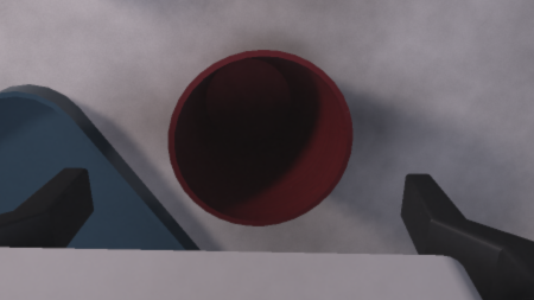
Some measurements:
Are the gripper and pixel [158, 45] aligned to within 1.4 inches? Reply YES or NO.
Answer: NO
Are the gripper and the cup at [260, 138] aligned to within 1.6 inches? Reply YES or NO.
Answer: NO
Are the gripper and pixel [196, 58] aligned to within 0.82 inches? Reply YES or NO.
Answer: NO
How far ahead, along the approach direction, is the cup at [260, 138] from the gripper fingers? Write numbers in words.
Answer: seven inches
